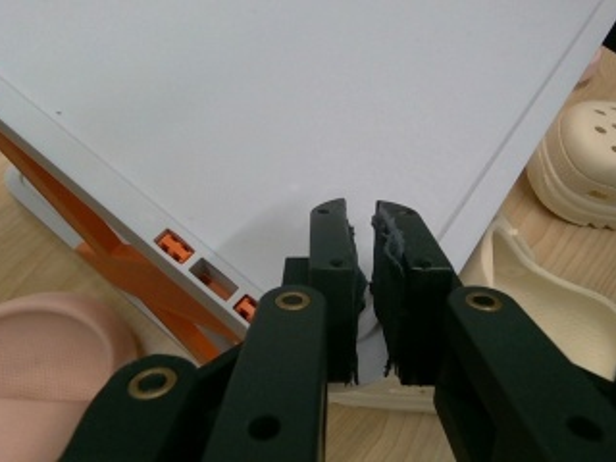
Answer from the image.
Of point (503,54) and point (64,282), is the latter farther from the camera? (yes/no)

yes

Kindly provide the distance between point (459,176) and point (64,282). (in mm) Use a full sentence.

A straight line from point (459,176) to point (64,282) would be 249mm long.

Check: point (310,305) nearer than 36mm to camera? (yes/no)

no

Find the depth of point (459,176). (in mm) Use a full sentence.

The estimated depth of point (459,176) from the camera is 131mm.

